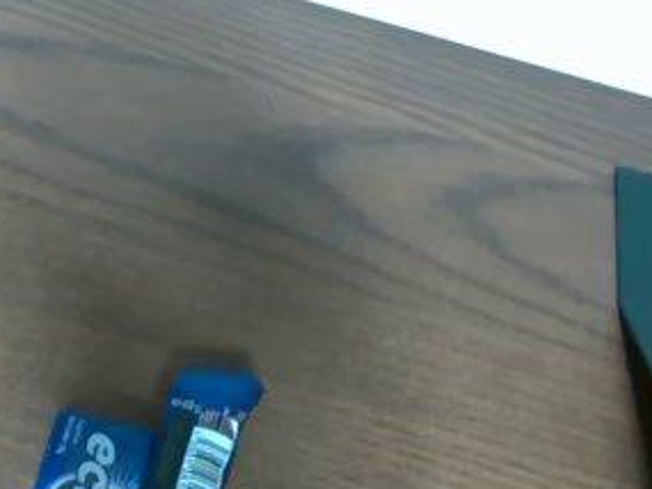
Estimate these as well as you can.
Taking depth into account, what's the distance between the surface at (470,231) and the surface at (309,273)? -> Roughly 8.3 cm.
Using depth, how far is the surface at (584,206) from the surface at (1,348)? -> Roughly 28.6 cm.
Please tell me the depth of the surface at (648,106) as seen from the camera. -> Roughly 43.9 cm.
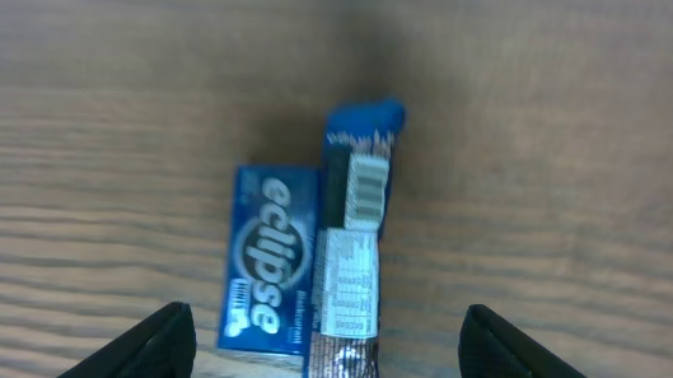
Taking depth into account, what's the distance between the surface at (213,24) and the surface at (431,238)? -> Roughly 15.4 cm.
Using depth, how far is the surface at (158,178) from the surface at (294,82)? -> Roughly 8.2 cm.
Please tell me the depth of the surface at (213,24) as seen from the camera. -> Roughly 21.1 cm.
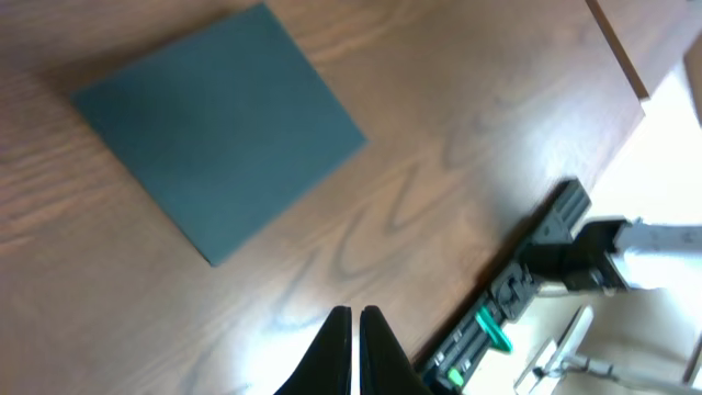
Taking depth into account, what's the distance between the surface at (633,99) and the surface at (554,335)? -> Roughly 146.1 cm.
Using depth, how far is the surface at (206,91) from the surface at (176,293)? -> Roughly 20.9 cm.
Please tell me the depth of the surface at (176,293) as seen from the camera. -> Roughly 37.0 cm.
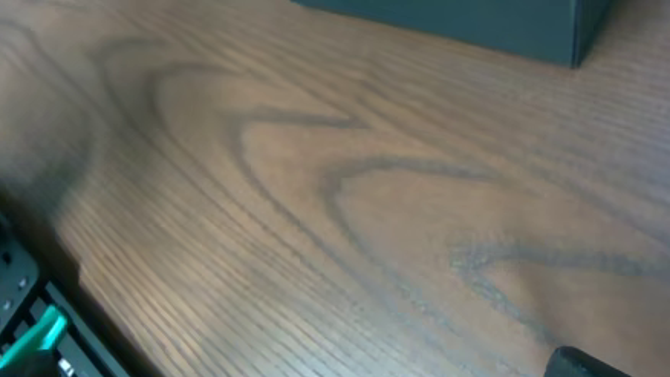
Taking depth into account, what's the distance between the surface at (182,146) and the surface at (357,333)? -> Roughly 19.9 cm.
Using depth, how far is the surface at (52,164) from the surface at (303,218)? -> Roughly 26.9 cm.
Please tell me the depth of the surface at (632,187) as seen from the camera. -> Roughly 24.3 cm.
